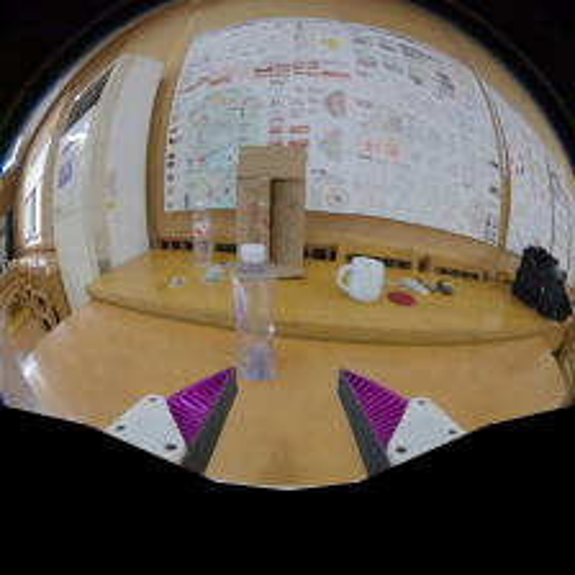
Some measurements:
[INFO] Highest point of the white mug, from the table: 14.5 centimeters
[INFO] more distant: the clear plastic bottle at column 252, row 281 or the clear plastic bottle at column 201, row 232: the clear plastic bottle at column 201, row 232
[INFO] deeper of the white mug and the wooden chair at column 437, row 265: the wooden chair
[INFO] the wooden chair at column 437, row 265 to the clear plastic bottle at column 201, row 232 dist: 96.0 centimeters
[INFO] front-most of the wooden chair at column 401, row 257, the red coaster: the red coaster
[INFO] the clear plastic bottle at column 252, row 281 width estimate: 5.6 centimeters
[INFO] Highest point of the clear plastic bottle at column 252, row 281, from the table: 22.4 centimeters
